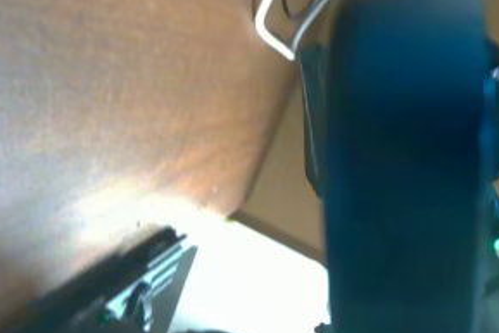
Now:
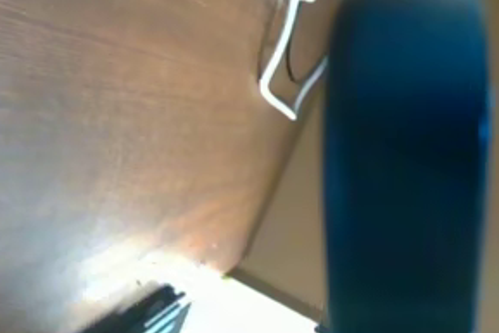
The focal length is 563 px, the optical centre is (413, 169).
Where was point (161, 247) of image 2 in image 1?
[160, 189]
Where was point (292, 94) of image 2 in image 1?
[289, 32]
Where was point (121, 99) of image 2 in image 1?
[107, 31]
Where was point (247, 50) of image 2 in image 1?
out of view
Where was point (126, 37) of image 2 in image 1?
out of view
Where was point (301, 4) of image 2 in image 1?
out of view
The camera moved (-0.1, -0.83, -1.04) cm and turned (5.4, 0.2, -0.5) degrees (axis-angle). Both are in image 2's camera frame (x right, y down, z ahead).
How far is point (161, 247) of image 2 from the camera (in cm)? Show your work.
Match in image 1: (160, 189)
Lens distortion: small
With the camera's turn undone = (160, 189) rotated by (-5.4, -0.2, 0.5) degrees = (155, 240)
Disparity in y = 240 - 247 = -7 px, too small to triangulate
Estimated depth ≈ 53.0 cm
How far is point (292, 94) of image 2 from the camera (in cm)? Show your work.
Match in image 1: (289, 32)
Lens distortion: small
With the camera's turn undone = (289, 32) rotated by (-5.4, -0.2, 0.5) degrees = (290, 86)
Disparity in y = 86 - 94 = -8 px, too small to triangulate
Estimated depth ≈ 74.2 cm
